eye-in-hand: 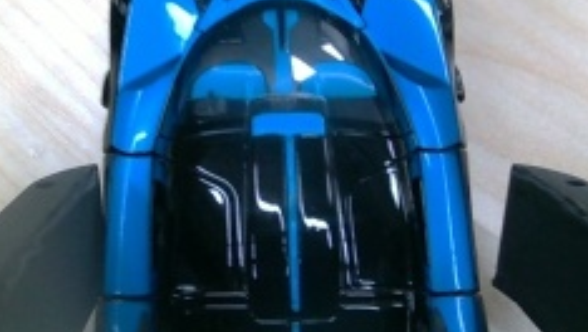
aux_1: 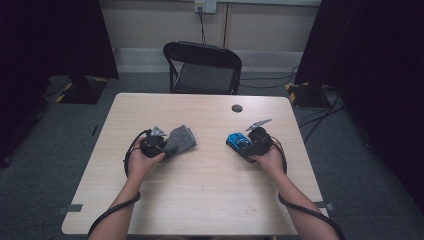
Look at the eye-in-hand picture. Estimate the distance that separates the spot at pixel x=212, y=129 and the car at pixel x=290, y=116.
12mm

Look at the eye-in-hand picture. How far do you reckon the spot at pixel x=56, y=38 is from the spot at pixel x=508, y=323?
119mm

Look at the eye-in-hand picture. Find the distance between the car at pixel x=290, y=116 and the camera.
80mm

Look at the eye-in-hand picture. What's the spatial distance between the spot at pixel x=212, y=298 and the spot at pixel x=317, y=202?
20mm

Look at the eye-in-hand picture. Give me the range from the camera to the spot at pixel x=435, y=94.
85mm

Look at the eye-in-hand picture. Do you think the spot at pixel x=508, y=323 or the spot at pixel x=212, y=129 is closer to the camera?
The spot at pixel x=212, y=129

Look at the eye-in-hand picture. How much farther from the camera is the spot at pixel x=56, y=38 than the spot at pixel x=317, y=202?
51mm

